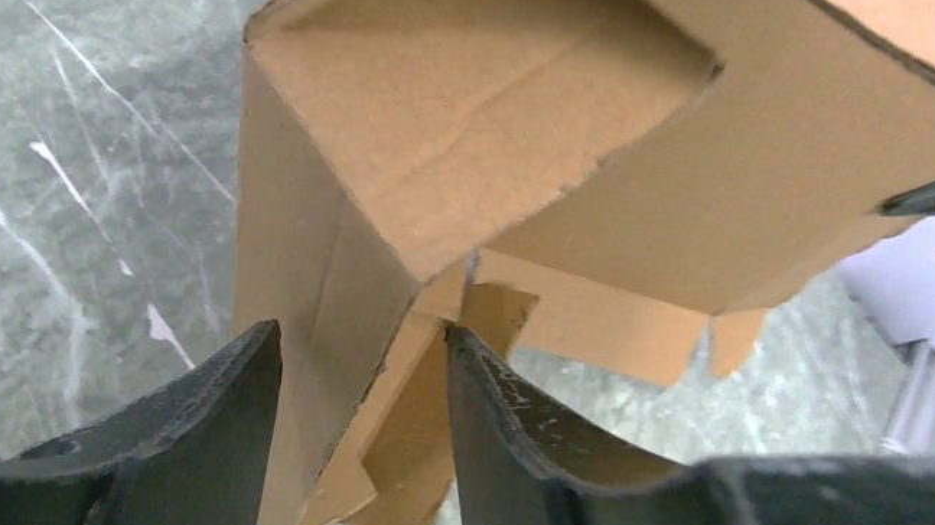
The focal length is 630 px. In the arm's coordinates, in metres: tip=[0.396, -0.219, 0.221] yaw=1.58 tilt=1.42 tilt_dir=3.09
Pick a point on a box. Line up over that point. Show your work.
Box: at (625, 98)
Where the gripper would land: (362, 335)
Gap right in the picture ~ 0.013 m
Gap up in the picture ~ 0.012 m
Picture right, in the arm's axes = (cos(yaw), sin(yaw)) = (cos(1.58), sin(1.58)) = (-0.009, 1.000)
Picture up, in the arm's axes = (-sin(yaw), cos(yaw)) = (-1.000, -0.009)
Move = gap right * picture right + gap up * picture up = 0.013 * (-0.009, 1.000) + 0.012 * (-1.000, -0.009) = (-0.012, 0.013) m
Target = tip + move = (0.396, -0.219) + (-0.012, 0.013) = (0.384, -0.206) m
Length of the move = sqrt((-0.012)**2 + 0.013**2) = 0.018 m
Lined up before moving (within 0.02 m)? 0.018 < 0.02, so yes
